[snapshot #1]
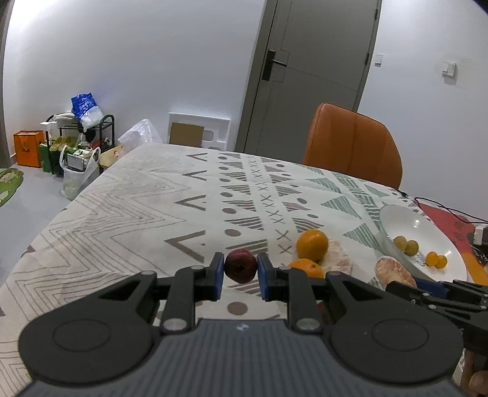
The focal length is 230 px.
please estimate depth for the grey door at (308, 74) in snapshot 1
Approximately 1409mm.
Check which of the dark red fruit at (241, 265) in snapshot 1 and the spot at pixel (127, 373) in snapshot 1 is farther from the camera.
The dark red fruit at (241, 265) in snapshot 1, by depth.
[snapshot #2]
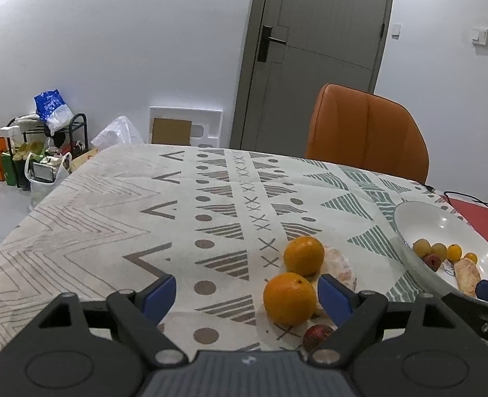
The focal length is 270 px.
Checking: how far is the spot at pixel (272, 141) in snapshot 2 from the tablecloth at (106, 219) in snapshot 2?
About 1536mm.
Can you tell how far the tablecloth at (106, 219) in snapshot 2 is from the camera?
269mm or so.
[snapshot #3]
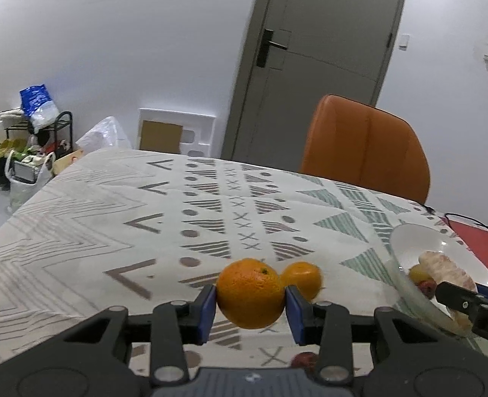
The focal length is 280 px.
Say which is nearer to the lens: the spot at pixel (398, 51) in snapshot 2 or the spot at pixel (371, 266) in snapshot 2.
The spot at pixel (371, 266) in snapshot 2 is closer to the camera.
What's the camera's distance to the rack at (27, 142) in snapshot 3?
About 1391mm.
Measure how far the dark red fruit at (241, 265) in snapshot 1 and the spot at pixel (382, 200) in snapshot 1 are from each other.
Somewhere around 457mm.
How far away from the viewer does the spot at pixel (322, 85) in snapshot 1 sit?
Roughly 1456mm from the viewpoint.
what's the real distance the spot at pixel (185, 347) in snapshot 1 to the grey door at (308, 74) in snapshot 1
Somewhere around 1750mm.
